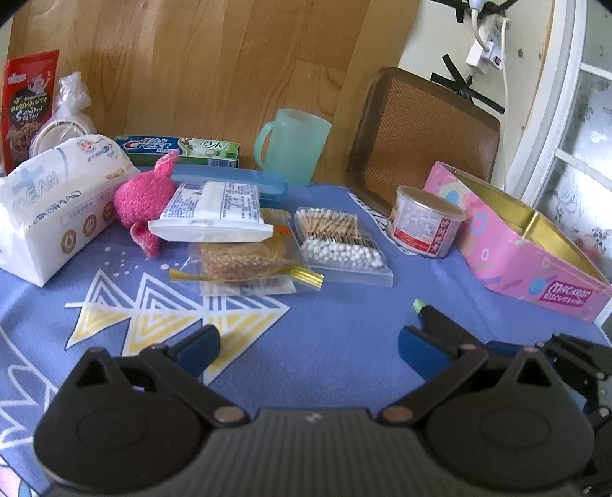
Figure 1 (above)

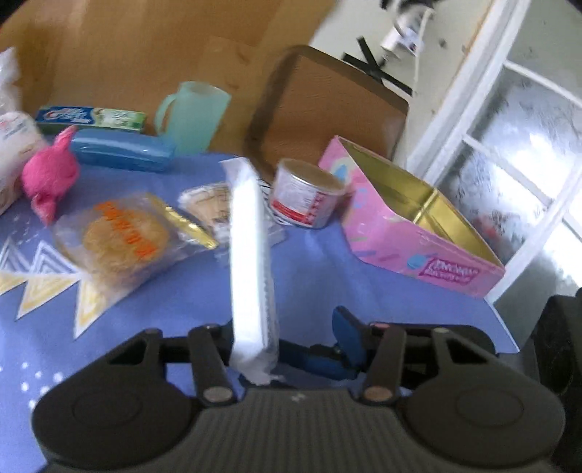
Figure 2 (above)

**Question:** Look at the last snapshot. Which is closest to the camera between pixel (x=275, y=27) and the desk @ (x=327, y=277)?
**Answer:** That would be the desk @ (x=327, y=277).

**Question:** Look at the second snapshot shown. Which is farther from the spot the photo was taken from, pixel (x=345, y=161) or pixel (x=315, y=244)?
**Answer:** Pixel (x=345, y=161) is the more distant one.

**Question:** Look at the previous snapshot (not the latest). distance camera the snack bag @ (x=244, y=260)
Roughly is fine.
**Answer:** Roughly 18 centimeters.

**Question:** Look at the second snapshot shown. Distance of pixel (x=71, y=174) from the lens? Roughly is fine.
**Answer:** I'd say 17 centimeters.

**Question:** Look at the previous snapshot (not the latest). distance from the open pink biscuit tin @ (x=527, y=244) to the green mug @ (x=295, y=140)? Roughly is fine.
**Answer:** ~31 centimeters

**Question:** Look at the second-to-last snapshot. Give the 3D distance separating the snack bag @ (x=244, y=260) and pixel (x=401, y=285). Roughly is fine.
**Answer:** Just about 14 centimeters.

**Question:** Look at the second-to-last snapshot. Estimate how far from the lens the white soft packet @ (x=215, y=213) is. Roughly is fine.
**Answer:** It's roughly 17 centimeters from the lens.

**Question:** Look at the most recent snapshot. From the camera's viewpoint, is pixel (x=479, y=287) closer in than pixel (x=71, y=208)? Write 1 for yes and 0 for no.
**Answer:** 0

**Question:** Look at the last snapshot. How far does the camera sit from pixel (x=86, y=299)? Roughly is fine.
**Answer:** It's 13 centimeters away.

